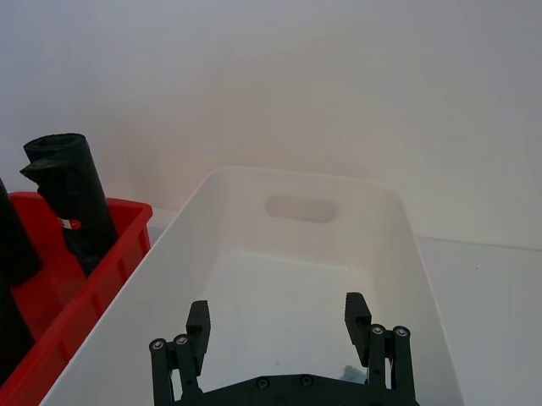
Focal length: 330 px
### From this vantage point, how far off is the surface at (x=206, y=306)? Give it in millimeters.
159 mm

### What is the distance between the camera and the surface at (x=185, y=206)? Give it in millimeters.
291 mm

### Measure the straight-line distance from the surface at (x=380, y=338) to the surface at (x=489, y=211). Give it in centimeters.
36.7 cm

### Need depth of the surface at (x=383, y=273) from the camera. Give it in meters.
0.319 m

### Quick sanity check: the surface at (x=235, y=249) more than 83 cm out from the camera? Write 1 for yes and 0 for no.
0

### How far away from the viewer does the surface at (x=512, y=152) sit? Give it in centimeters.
37.4 cm

